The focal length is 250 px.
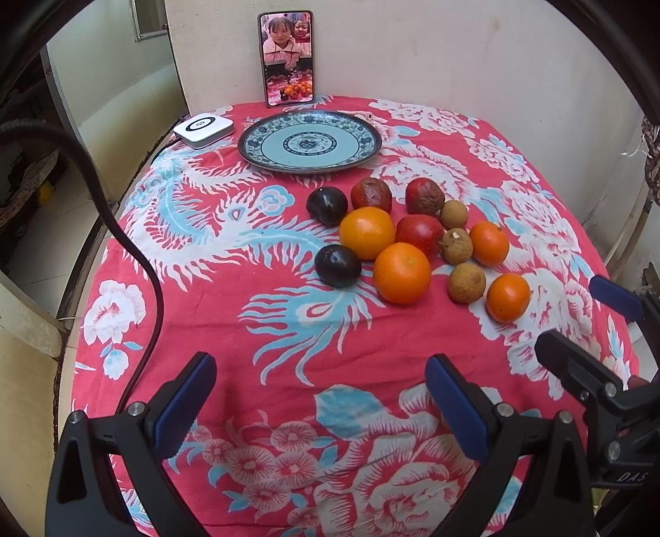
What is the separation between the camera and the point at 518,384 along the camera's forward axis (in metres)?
0.115

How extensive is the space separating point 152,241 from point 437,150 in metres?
0.317

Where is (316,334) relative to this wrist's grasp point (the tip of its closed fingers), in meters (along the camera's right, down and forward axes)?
(-0.001, -0.006, 0.007)

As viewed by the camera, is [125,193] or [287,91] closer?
[287,91]

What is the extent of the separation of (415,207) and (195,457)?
215 millimetres

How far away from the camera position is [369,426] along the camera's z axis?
110 mm

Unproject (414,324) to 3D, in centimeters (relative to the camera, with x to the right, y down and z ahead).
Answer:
(5.6, 2.4, 13.9)

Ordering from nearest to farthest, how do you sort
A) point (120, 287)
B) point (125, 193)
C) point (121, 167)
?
point (120, 287)
point (121, 167)
point (125, 193)

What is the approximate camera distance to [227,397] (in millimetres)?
118

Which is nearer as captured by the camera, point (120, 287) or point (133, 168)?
point (120, 287)

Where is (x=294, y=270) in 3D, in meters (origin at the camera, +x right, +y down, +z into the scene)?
(-0.016, -0.008, 0.159)

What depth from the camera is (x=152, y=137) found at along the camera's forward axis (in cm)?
133.5

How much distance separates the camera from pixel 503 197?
0.209 m

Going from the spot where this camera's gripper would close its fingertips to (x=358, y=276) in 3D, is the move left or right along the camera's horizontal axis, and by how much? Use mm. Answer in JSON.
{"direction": "right", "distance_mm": 23}

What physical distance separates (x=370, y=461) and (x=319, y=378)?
52 millimetres

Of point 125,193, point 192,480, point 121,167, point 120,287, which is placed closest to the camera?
point 192,480

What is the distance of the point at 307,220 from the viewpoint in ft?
0.596

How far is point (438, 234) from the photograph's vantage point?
0.472 ft

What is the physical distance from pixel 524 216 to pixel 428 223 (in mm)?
162

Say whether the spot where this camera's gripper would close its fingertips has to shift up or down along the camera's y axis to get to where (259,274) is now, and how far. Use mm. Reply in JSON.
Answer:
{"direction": "up", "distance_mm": 40}

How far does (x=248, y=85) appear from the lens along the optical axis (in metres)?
0.294

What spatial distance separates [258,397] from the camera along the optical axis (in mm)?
119

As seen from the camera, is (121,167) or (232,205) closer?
(232,205)

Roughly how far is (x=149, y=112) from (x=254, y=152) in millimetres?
1853

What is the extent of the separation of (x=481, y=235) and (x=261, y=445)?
187 millimetres

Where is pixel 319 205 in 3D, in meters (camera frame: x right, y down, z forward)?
(0.000, -0.051, 0.164)

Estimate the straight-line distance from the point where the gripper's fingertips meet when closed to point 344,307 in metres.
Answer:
0.029
